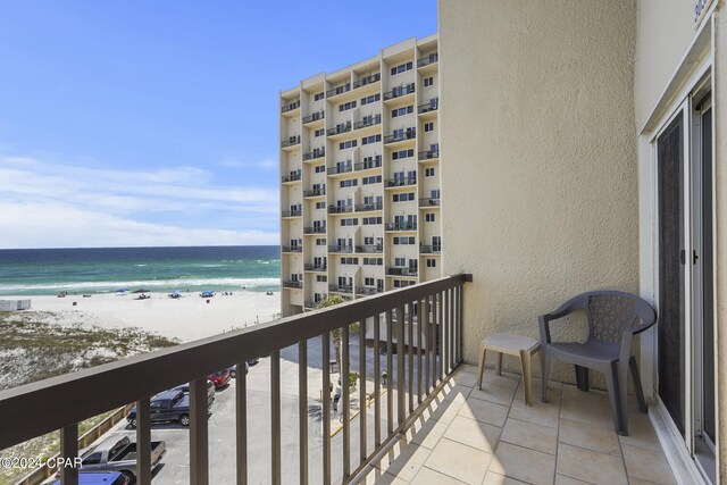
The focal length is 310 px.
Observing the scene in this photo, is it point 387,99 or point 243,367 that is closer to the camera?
point 243,367

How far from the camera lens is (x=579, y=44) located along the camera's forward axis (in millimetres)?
2463

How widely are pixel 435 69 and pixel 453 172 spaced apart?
13.7 metres

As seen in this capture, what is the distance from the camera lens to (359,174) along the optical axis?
1666cm

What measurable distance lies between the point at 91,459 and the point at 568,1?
4.02 metres

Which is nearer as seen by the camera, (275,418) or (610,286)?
(275,418)

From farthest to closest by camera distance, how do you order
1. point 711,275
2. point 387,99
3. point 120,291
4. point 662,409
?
point 120,291
point 387,99
point 662,409
point 711,275

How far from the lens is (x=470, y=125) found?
2910 mm

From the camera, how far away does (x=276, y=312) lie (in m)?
21.4

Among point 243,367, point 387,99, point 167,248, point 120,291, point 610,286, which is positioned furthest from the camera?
point 167,248

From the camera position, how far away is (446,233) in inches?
118

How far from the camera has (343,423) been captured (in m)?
1.50

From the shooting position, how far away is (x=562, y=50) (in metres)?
2.52

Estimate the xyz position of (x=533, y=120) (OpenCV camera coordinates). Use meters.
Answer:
(1.45, -1.04, 2.62)

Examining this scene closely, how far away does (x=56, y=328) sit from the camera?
1719 centimetres

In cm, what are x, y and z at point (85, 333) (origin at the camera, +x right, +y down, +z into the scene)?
(-1489, 487, 1647)

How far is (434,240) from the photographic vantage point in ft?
48.6

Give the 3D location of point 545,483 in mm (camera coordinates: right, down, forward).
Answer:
(886, 1170, 1493)

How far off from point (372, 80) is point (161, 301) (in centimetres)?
2268

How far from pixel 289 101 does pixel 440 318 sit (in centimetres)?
1895

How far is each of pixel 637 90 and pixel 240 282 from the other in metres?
35.2

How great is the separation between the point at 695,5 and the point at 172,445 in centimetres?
311
